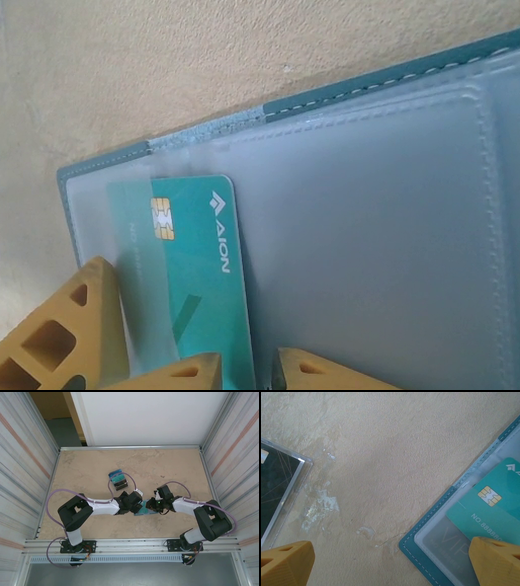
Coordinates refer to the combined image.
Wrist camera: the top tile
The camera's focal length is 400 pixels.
How far across, left or right, is the teal-green credit card near (191, 277) from the jaws?
Answer: 1.5cm to the left.
vertical offset, wrist-cam image, gripper line to the teal-green credit card near (191, 277)
Answer: 1.4cm up.
How deep is the teal-green credit card near (191, 277) relative to the fingertips, in the gripper's pointing direction?
Answer: 1.6cm.
